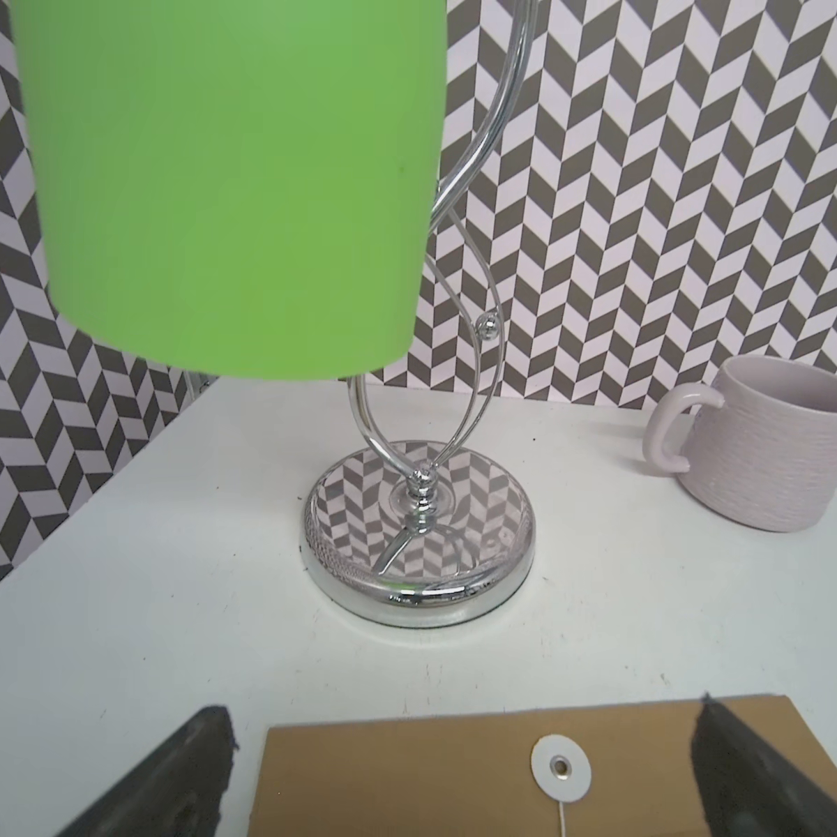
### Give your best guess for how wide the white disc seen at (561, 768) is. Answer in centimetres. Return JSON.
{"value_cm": 2.5}

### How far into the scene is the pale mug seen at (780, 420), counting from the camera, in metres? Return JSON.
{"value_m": 0.300}

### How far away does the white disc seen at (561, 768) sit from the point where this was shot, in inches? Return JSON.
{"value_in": 8.0}

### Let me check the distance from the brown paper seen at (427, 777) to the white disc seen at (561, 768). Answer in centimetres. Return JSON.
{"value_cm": 5.9}

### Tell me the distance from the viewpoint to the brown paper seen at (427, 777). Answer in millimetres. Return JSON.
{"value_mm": 197}

